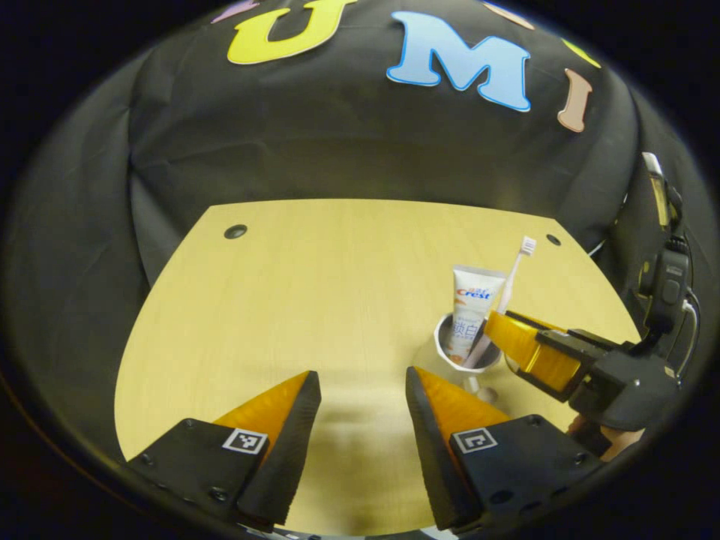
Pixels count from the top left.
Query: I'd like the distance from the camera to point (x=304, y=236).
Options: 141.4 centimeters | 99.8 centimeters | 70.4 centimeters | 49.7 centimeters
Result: 49.7 centimeters
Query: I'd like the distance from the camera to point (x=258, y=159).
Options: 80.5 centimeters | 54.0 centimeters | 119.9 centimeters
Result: 54.0 centimeters
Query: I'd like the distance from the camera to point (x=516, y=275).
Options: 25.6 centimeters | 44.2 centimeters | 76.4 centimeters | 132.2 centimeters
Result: 44.2 centimeters
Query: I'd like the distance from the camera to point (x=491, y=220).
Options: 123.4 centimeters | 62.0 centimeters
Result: 62.0 centimeters
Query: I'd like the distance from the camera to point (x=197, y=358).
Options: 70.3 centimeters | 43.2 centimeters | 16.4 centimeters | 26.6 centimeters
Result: 26.6 centimeters
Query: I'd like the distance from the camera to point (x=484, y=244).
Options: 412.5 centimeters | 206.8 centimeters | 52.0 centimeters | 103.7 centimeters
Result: 52.0 centimeters
